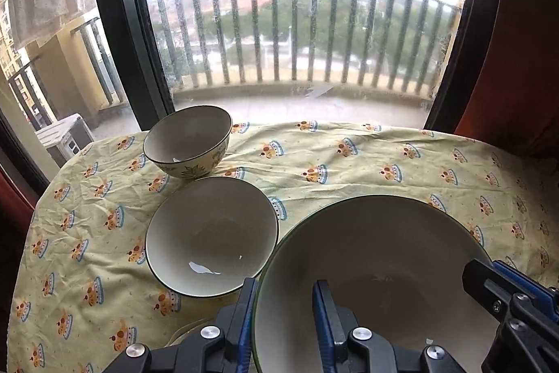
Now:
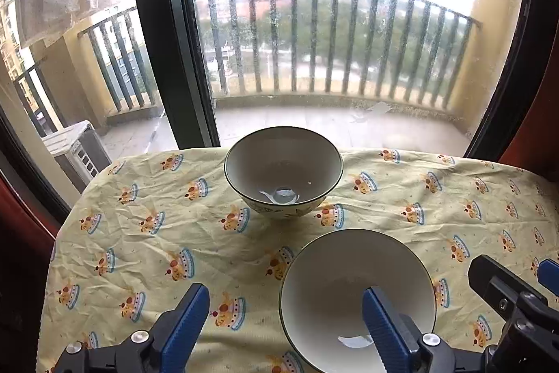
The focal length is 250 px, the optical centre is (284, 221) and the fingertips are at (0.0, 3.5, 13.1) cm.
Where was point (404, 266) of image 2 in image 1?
[257, 209]
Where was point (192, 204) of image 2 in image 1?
[132, 174]
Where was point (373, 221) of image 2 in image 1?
[270, 180]
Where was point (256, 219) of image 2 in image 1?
[173, 181]
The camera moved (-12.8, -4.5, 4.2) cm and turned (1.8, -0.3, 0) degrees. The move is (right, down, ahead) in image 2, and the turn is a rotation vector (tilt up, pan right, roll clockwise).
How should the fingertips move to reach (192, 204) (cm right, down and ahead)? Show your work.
Match in image 1: (132, 174)
Lens distortion: too large to triangulate
Depth by eye ≈ 31.6 cm
Right of the camera ≈ -12.3 cm
Down from the camera ≈ -2.2 cm
From the fingertips = (right, down, depth) - fingertips = (-12.3, -2.2, 31.6) - (0.0, 3.5, 13.1) = (-12.3, -5.7, 18.5) cm
If I closed now, would that point be between the fingertips? no
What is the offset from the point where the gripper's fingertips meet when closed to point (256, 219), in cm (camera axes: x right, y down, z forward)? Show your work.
Match in image 1: (173, 181)
Lens distortion: too large to triangulate
Depth by eye ≈ 30.0 cm
Right of the camera = (x - centre x) · depth / focal length = (256 - 284) · 30.0 / 250 = -3.4 cm
Down from the camera = (y - centre y) · depth / focal length = (219 - 221) · 30.0 / 250 = -0.2 cm
From the fingertips = (right, down, depth) - fingertips = (-3.4, -0.2, 30.0) - (0.0, 3.5, 13.1) = (-3.4, -3.7, 16.9) cm
If I closed now, would that point be between the fingertips? no
